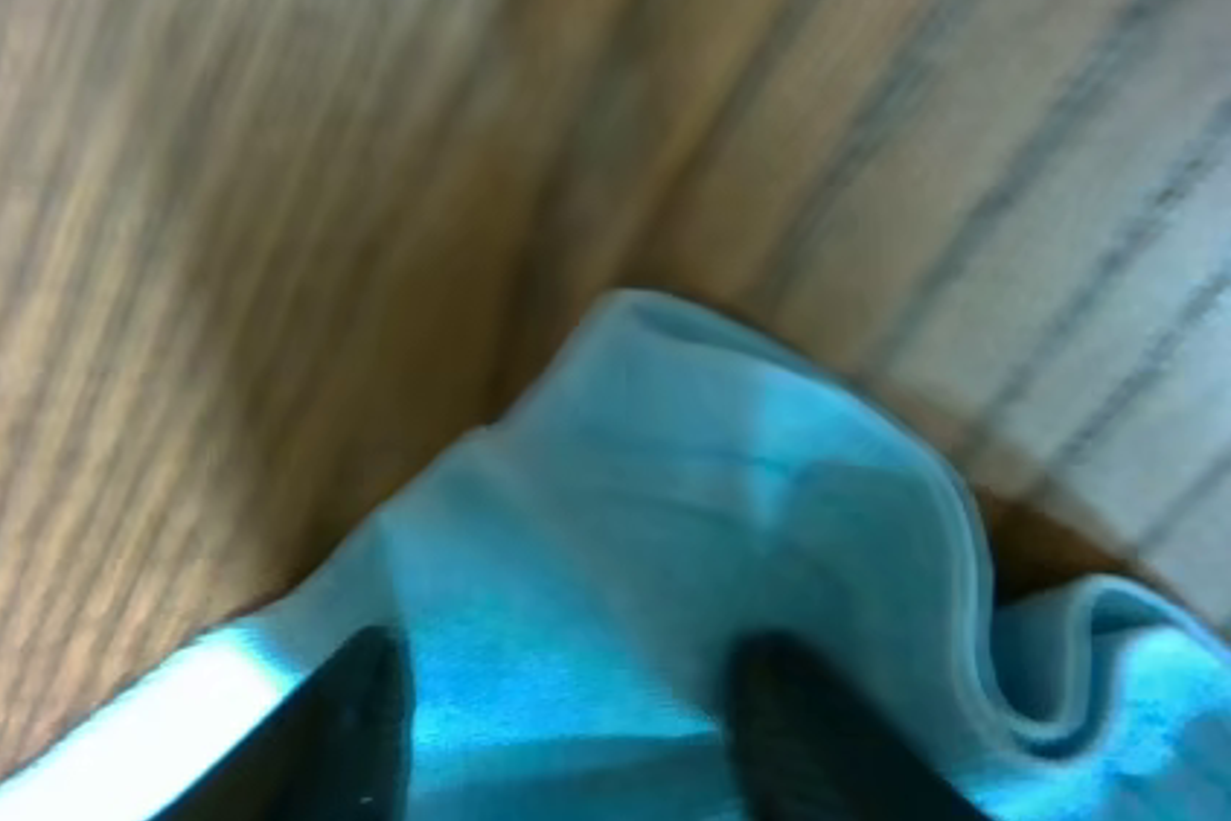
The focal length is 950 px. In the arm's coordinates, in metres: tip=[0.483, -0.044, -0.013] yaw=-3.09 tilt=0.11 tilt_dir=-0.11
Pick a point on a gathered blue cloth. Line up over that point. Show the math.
Gathered blue cloth: pixel (691, 502)
Going straight down, the gripper lands at: (569, 681)
Error right in the image ≈ 0.011 m
Error up in the image ≈ 0.021 m
Image right, in the arm's axes = (cos(yaw), sin(yaw)) = (cos(-3.09), sin(-3.09)) = (-0.999, -0.052)
Image up, in the arm's axes = (-sin(yaw), cos(yaw)) = (0.052, -0.999)
Move = error right · image right + error up · image up = 0.011 · (-0.999, -0.052) + 0.021 · (0.052, -0.999) = (-0.010, -0.022) m
Goal = tip + move = (0.483, -0.044) + (-0.010, -0.022) = (0.473, -0.066) m
Length of the move = √((-0.010)² + (-0.022)²) = 0.024 m
Lined up already (within 0.02 m)? 0.024 ≥ 0.02, so no
